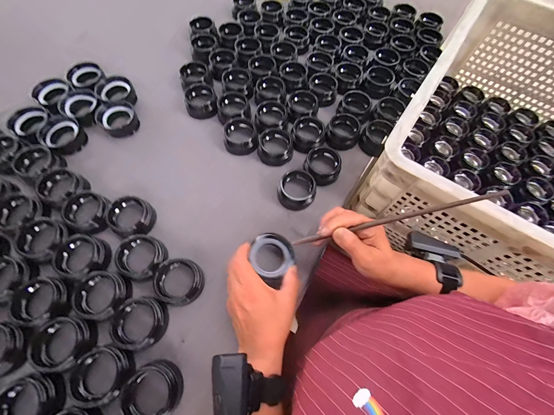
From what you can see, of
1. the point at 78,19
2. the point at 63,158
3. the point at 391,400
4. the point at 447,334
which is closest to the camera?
the point at 391,400

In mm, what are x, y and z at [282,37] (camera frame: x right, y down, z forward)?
(12, -410, 602)

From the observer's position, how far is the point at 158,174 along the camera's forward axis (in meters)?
0.467

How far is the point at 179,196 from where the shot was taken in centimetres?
45.2

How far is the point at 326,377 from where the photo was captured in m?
0.245

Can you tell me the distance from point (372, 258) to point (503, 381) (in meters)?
0.159

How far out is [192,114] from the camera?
20.35 inches

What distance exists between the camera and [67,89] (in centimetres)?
51.5

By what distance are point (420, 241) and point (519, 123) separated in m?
0.550

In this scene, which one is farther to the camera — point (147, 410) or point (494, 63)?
point (494, 63)

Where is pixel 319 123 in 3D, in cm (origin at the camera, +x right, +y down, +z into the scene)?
(8.5, -16.8, 50.0)

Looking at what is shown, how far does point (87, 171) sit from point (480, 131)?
89.6cm

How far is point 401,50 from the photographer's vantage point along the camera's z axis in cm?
61.4

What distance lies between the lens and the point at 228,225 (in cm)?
42.4

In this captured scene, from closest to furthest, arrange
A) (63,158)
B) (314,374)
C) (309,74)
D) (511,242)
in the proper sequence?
(314,374)
(511,242)
(63,158)
(309,74)

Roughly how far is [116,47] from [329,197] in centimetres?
73.6

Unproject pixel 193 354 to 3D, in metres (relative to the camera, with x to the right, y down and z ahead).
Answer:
(-0.114, 0.201, 0.343)

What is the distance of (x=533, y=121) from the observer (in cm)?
65.9

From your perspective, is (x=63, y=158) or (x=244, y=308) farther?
(x=63, y=158)

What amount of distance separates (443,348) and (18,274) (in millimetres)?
540

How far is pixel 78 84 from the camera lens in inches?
20.55

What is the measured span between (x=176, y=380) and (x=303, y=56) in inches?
28.80
